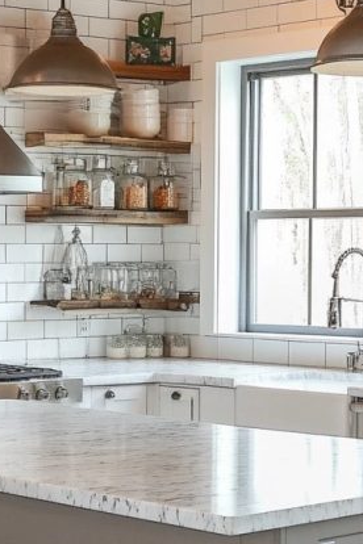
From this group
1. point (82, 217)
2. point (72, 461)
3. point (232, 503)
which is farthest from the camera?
point (82, 217)

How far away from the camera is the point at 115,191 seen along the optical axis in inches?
298

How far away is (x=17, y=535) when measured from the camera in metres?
4.04

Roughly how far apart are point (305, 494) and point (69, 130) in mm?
4297

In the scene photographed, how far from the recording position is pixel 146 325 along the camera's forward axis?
7.88 metres

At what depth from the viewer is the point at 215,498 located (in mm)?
3329

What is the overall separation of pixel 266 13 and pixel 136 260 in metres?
1.42

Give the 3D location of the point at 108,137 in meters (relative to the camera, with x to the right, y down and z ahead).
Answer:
(-0.35, -0.65, 7.37)

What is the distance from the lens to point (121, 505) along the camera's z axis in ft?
10.9

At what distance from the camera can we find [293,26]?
7.21 m

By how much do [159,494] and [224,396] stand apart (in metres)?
3.29

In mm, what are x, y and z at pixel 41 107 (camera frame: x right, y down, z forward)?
(-683, -804, 7418)

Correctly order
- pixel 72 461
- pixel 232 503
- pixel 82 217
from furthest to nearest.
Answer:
pixel 82 217
pixel 72 461
pixel 232 503

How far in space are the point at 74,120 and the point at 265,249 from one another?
1164 millimetres

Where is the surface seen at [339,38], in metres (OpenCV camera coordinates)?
(0.43, -0.63, 4.15)

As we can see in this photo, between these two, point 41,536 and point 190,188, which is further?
point 190,188

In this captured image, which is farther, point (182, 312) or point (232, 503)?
point (182, 312)

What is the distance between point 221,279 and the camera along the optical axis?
7663 millimetres

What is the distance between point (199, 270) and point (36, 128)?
3.64 feet

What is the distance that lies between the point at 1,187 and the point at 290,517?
3.56m

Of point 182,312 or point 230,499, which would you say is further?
point 182,312

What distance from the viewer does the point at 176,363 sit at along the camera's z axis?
24.2 feet

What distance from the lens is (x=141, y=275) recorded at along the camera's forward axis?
7789 mm
